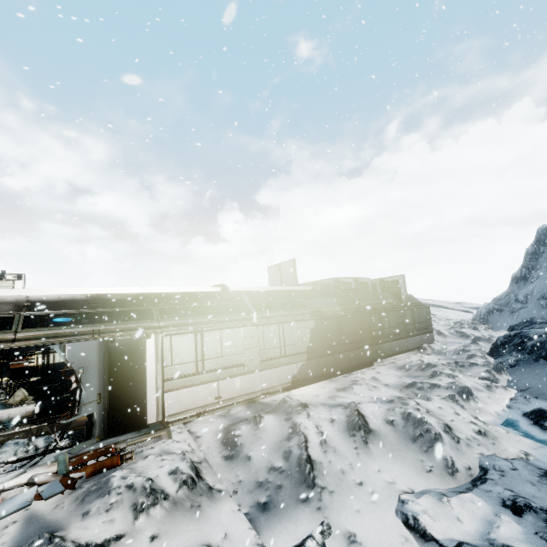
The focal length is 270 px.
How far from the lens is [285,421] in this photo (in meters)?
8.00

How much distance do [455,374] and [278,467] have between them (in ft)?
31.9

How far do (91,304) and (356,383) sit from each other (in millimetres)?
10796

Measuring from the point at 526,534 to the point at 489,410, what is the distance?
6305mm

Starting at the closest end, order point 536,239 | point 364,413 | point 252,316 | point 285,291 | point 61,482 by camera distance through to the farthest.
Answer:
1. point 61,482
2. point 364,413
3. point 252,316
4. point 285,291
5. point 536,239

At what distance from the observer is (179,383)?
29.3ft

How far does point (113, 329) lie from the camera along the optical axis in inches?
335

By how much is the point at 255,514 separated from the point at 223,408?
14.2 feet

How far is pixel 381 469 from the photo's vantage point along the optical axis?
6551mm

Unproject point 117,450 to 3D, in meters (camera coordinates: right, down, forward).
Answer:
(-3.99, 4.53, 6.99)

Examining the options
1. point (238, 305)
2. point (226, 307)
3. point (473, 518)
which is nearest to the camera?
point (473, 518)

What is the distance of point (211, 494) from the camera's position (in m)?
5.83

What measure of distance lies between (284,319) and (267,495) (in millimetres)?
6866

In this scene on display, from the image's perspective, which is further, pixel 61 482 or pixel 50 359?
pixel 50 359

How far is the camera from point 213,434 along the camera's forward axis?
26.6ft

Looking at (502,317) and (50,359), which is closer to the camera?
(50,359)

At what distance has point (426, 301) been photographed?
183 ft

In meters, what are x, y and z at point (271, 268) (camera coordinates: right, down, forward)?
(-0.18, -0.39, 22.70)

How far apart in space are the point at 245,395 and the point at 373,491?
5330mm

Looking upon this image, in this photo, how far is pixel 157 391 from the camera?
865cm

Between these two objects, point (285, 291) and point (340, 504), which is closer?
point (340, 504)

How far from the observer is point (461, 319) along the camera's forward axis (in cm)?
3350

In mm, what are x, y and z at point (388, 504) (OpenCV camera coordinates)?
(2379, 4785, 5660)
